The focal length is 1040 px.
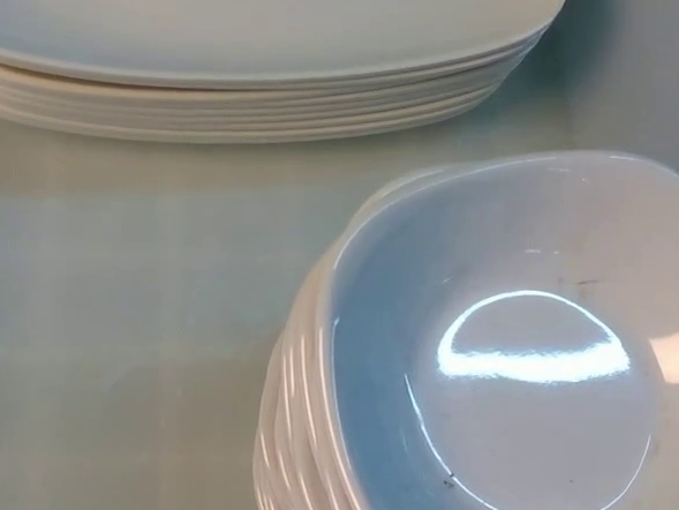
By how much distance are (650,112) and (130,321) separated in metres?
0.214

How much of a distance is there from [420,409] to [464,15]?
160 mm

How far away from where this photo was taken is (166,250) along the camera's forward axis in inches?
16.25

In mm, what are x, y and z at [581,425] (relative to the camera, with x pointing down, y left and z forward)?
(47, -66, 284)

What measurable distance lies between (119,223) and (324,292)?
17.4 cm

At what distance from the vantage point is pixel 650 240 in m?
0.287

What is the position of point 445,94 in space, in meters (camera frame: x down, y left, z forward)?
(-0.061, -0.040, 0.394)

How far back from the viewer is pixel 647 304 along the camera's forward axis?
290mm

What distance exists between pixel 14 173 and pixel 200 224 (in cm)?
7.5

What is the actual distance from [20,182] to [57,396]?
0.285 feet

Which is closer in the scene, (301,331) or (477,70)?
(301,331)

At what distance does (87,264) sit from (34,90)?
0.077 metres

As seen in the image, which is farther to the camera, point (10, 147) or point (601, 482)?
point (10, 147)

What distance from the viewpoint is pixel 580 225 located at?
0.289 metres

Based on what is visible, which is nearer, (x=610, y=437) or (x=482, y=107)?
(x=610, y=437)

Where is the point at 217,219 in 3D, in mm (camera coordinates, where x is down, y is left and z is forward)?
(-14, 49, 421)

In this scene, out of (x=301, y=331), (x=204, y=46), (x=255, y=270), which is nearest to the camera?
(x=301, y=331)

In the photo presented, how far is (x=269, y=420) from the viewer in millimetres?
306

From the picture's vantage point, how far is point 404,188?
0.276m

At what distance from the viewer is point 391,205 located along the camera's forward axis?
0.894 ft

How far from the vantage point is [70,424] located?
38.5 centimetres

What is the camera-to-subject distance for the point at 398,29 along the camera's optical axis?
1.208 feet

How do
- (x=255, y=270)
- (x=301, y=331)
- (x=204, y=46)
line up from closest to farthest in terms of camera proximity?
(x=301, y=331) < (x=204, y=46) < (x=255, y=270)
